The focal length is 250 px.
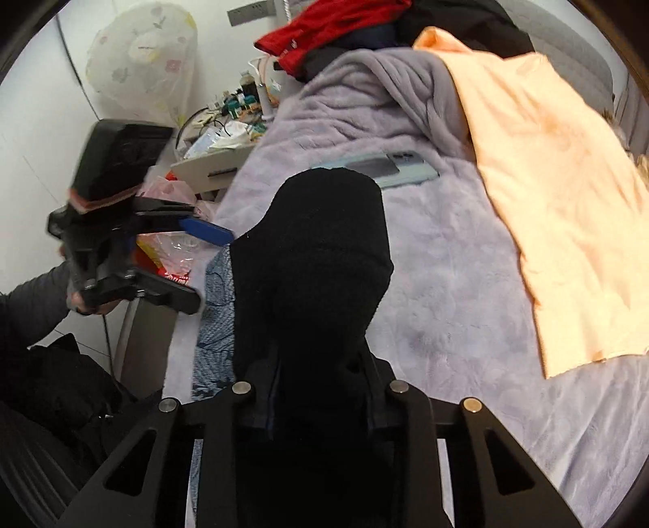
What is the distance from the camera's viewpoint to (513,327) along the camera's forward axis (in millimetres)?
152

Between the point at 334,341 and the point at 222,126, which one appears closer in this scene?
the point at 334,341

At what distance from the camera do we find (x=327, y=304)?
0.093m

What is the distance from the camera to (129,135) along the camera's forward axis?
0.110 meters

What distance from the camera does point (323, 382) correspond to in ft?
0.292

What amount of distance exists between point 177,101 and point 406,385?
4.241ft

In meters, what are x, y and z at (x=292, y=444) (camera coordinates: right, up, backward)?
(-0.010, -0.070, -0.086)

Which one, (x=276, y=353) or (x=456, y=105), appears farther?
(x=456, y=105)

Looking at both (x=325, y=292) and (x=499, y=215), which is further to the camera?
(x=499, y=215)

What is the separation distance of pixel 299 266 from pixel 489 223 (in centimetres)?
20.8

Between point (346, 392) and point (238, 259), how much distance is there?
106 mm

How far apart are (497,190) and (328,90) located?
0.269 meters

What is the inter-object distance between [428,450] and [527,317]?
18.3 centimetres

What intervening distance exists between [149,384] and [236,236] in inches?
33.55

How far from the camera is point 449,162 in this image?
10.26 inches

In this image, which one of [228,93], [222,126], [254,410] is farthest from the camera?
[228,93]

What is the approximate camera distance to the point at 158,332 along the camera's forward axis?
814 millimetres

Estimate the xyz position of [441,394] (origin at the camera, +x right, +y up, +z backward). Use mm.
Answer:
(85, -80, -141)

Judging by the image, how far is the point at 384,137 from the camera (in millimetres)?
301

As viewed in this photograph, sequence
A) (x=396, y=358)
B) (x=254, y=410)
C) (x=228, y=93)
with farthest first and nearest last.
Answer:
(x=228, y=93) → (x=396, y=358) → (x=254, y=410)

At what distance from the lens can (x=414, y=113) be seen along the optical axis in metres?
0.276

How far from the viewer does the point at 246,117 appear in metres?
0.681

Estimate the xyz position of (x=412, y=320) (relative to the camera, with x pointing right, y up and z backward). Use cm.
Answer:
(6.9, -3.2, -17.1)
